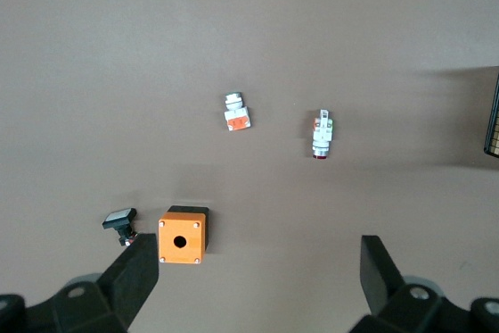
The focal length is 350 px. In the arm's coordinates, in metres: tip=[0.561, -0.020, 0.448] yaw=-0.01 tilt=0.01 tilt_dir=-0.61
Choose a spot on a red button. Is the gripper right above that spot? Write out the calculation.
Red button: pixel (323, 135)
Where the gripper would land: (273, 135)
Error right in the picture ≈ 0.084 m
Error up in the picture ≈ 0.004 m
Picture right, in the arm's axes = (cos(yaw), sin(yaw)) = (cos(-0.01), sin(-0.01)) = (1.000, -0.010)
Picture up, in the arm's axes = (-sin(yaw), cos(yaw)) = (0.010, 1.000)
Move = error right × picture right + error up × picture up = 0.084 × (1.000, -0.010) + 0.004 × (0.010, 1.000) = (0.084, 0.003) m
Target = tip + move = (0.561, -0.020) + (0.084, 0.003) = (0.645, -0.017) m
Distance to move = √(0.084² + 0.003²) = 0.084 m
Lined up (within 0.02 m)? 0.084 ≥ 0.02, so no
